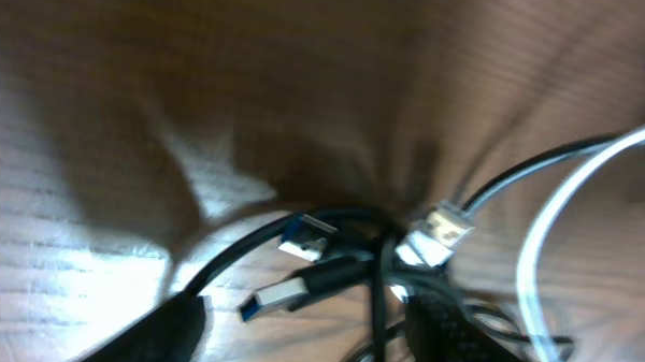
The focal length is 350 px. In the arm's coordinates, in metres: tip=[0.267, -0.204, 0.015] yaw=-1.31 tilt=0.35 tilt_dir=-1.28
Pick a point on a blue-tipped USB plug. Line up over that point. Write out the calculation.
Blue-tipped USB plug: pixel (281, 298)
Going straight down, the gripper lands at: (293, 295)
Offset right in the picture ≈ -0.004 m
Offset up in the picture ≈ 0.000 m
Picture right, in the arm's axes = (cos(yaw), sin(yaw)) = (cos(-1.31), sin(-1.31)) = (0.258, -0.966)
Picture up, in the arm's axes = (-sin(yaw), cos(yaw)) = (0.966, 0.258)
Move = offset right * picture right + offset up * picture up = -0.004 * (0.258, -0.966) + 0.000 * (0.966, 0.258) = (-0.001, 0.004) m
New position = tip + move = (0.267, -0.204) + (-0.001, 0.004) = (0.266, -0.200) m
Length of the move = sqrt((-0.001)^2 + 0.004^2) = 0.004 m
Already lined up (within 0.02 m)? 0.004 < 0.02, so yes
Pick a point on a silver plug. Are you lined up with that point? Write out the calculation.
Silver plug: pixel (436, 232)
Going straight down, the gripper lands at: (293, 295)
Offset right in the picture ≈ 0.045 m
Offset up in the picture ≈ 0.014 m
Picture right, in the arm's axes = (cos(yaw), sin(yaw)) = (cos(-1.31), sin(-1.31)) = (0.258, -0.966)
Picture up, in the arm's axes = (-sin(yaw), cos(yaw)) = (0.966, 0.258)
Move = offset right * picture right + offset up * picture up = 0.045 * (0.258, -0.966) + 0.014 * (0.966, 0.258) = (0.025, -0.040) m
New position = tip + move = (0.267, -0.204) + (0.025, -0.040) = (0.292, -0.244) m
Length of the move = sqrt(0.025^2 + (-0.040)^2) = 0.047 m
Lined up (within 0.02 m)? 0.047 >= 0.02, so no
